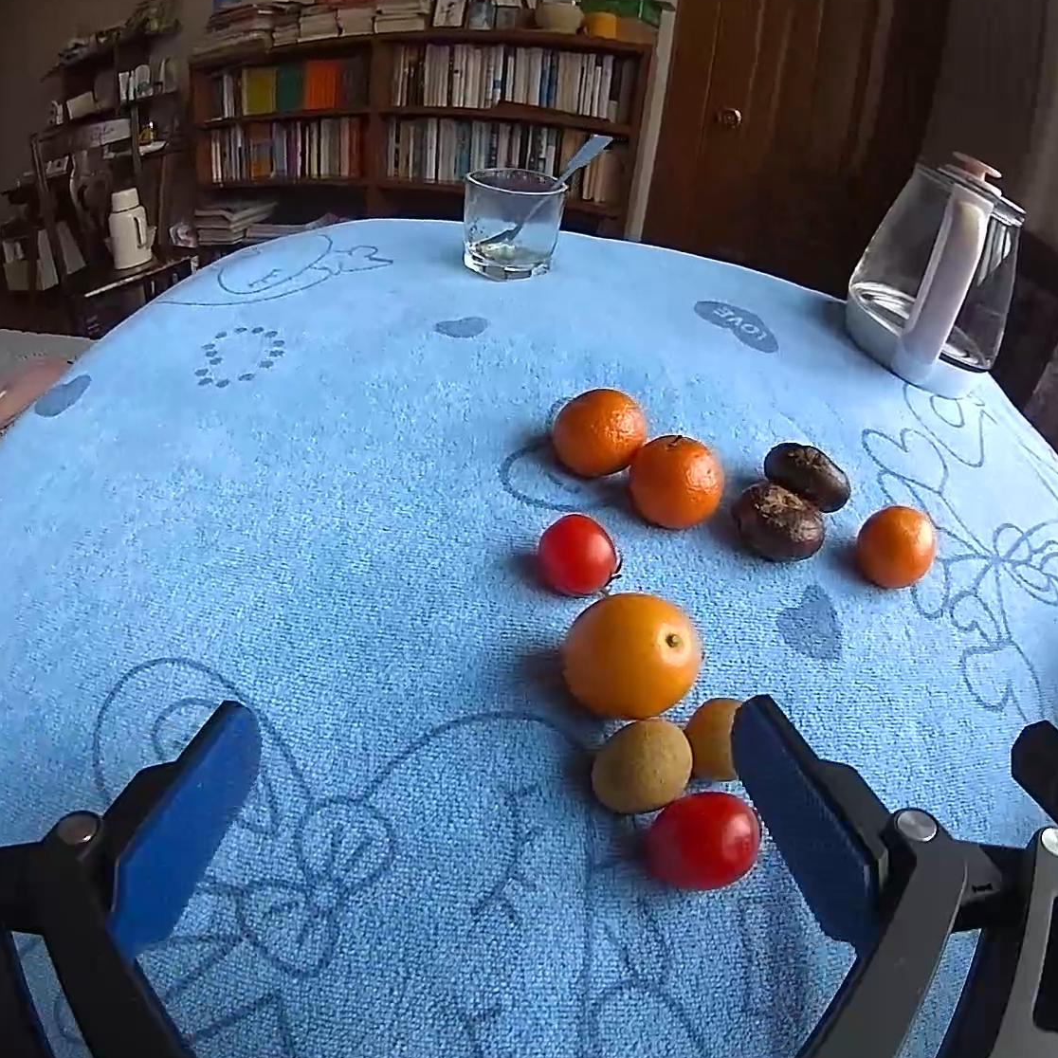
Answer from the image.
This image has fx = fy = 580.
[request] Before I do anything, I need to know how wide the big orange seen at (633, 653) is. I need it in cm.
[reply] approximately 3.9 centimetres
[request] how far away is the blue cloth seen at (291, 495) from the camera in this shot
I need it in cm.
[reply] approximately 22.2 centimetres
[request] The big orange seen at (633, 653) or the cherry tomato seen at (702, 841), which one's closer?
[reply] the cherry tomato
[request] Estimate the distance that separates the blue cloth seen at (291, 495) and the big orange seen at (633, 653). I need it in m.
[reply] approximately 0.146 metres
